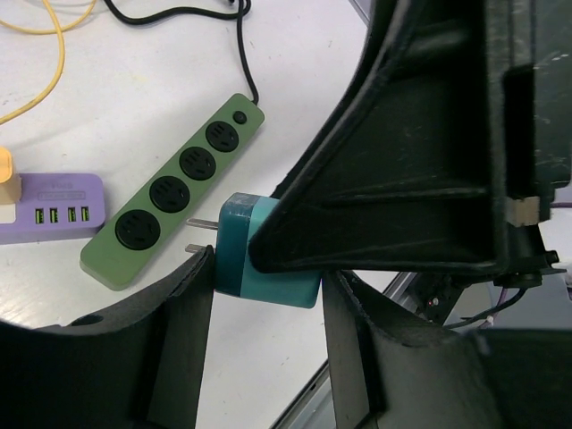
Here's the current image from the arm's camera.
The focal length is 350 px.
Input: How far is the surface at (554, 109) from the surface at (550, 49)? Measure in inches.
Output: 0.6
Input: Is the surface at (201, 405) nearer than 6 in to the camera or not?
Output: No
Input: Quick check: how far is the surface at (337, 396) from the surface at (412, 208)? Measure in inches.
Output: 2.4
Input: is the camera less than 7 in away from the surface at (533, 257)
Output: No
